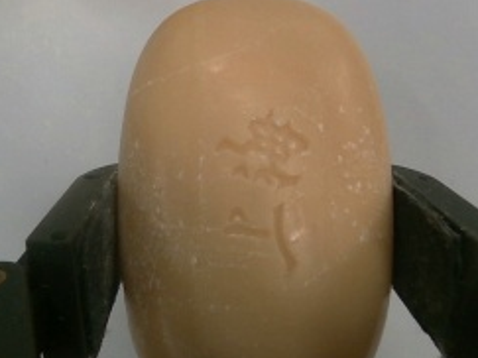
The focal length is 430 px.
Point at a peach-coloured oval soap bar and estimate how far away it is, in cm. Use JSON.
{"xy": [254, 193], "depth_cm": 7.0}
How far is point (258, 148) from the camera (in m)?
0.071
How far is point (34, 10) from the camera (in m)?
0.157
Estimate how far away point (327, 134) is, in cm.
7.3
